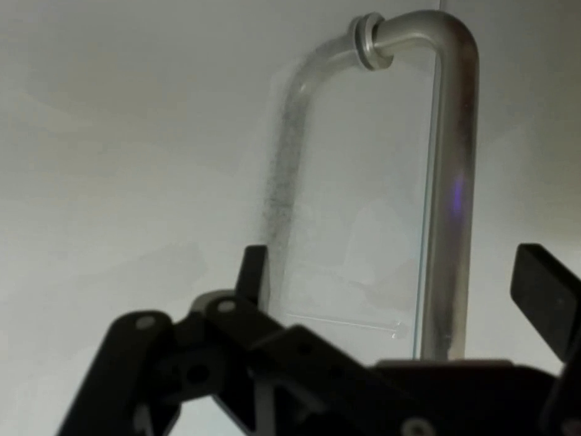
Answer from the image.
(1) From the viewpoint of this shot, is the handle at (454, 179) under 370 mm away? Write 1 for yes and 0 for no.
Solution: 1
(2) For this photo, is the point at (323, 359) or the point at (467, 182) closer to the camera?
Solution: point at (323, 359)
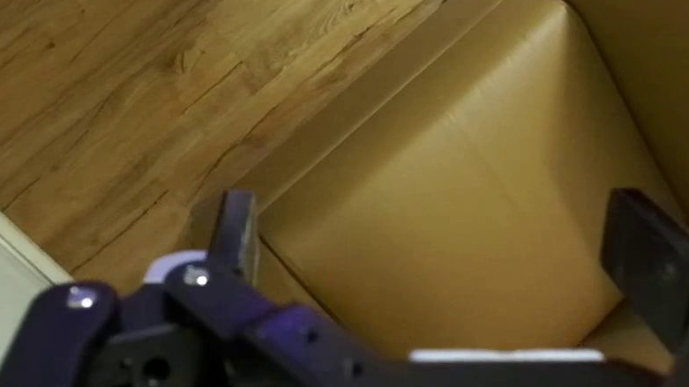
(3) From the viewpoint of this shot, is the armchair seat at (451, 189) under 2000 mm away? Write 1 for yes and 0 for no.
Solution: 1
(4) For this photo, is the point at (519, 115) or the point at (276, 376) closer to the camera?
Solution: point at (276, 376)
